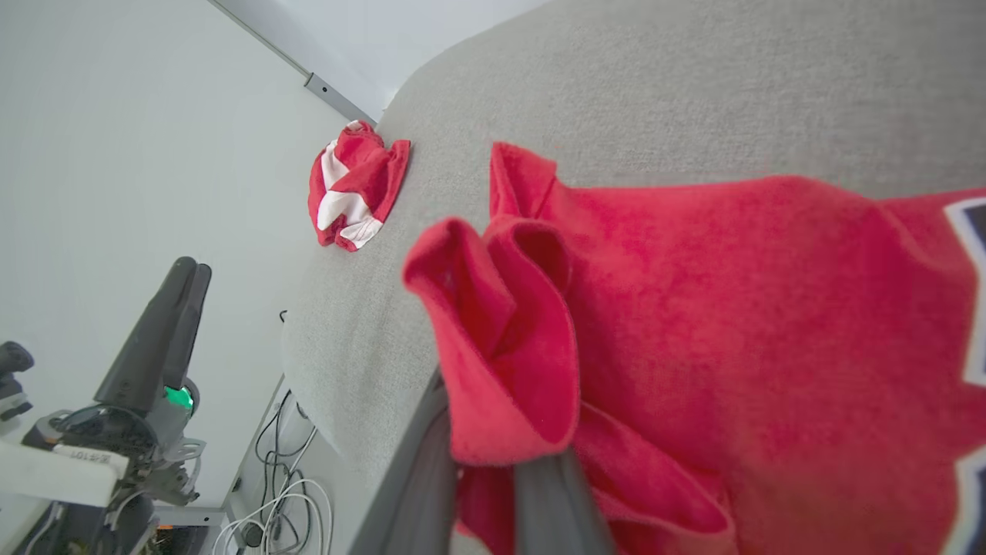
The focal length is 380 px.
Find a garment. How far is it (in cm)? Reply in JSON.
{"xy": [357, 168], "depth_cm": 35.7}
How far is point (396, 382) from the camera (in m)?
0.26
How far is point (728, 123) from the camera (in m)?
0.17
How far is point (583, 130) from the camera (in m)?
0.23
